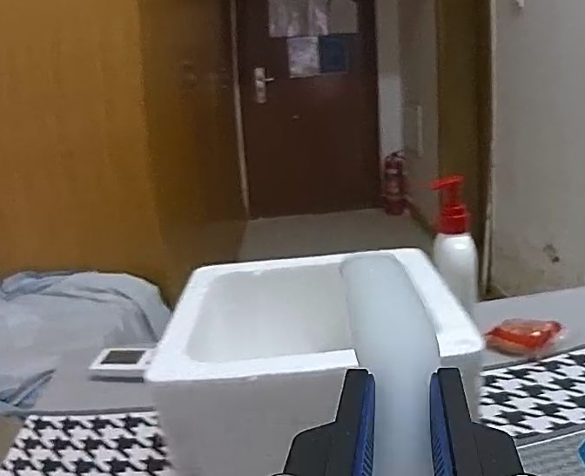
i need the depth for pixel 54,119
Around 1.4 m
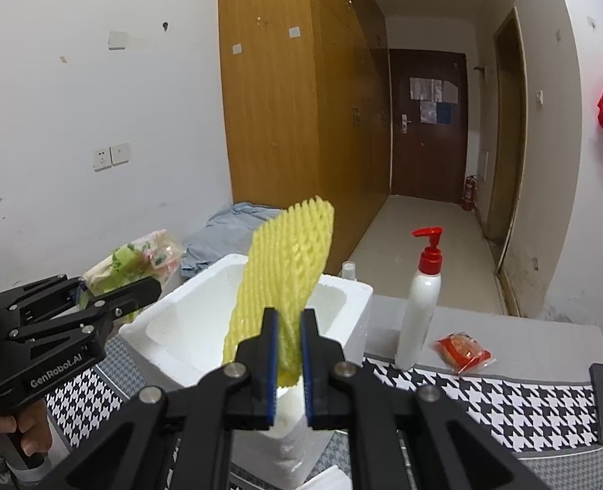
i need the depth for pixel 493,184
Around 2.2 m
